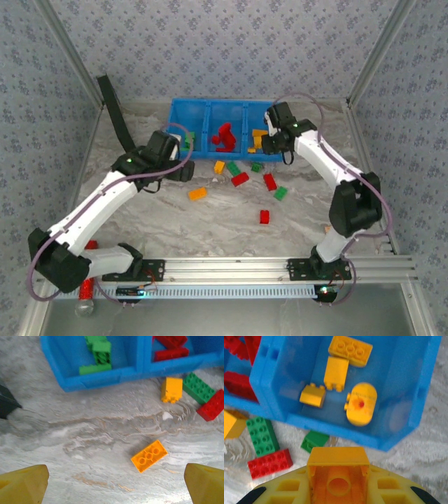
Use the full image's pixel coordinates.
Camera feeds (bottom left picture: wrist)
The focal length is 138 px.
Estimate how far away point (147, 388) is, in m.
0.299
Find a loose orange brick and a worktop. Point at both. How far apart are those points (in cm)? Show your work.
Loose orange brick: at (149, 455), depth: about 25.9 cm
Worktop: at (87, 437), depth: about 28.5 cm
Difference across the image: about 12.5 cm
Depth difference = 28.5 - 25.9 = 2.6 cm
Straight-line distance = sqrt(difference across the image^2 + depth difference^2) = sqrt(12.5^2 + 2.6^2) = 12.8 cm
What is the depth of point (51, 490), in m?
0.270
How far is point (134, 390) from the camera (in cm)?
29.9
